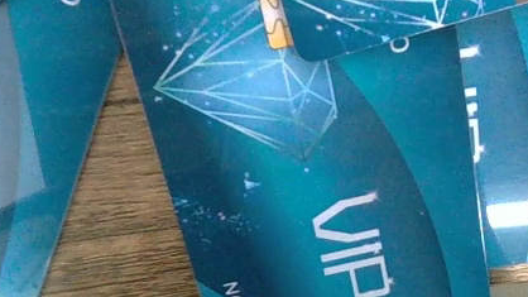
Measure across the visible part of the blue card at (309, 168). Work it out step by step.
Actual size ≈ 5.3 cm
Opposite edges: (173, 201), (468, 131)
Apparent size = sqrt((468 - 173)^2 + (201 - 131)^2) = 303 px
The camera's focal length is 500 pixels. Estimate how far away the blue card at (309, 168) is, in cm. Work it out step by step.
Depth = focal length * actual size / apparent size = 500 * 5.3 / 303 = 8.7 cm
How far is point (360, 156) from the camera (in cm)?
8.7
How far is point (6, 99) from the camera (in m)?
0.082
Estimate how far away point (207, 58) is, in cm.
8.1
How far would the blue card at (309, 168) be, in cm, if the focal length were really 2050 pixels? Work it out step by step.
Depth = focal length * actual size / apparent size = 2050 * 5.3 / 303 = 35.9 cm
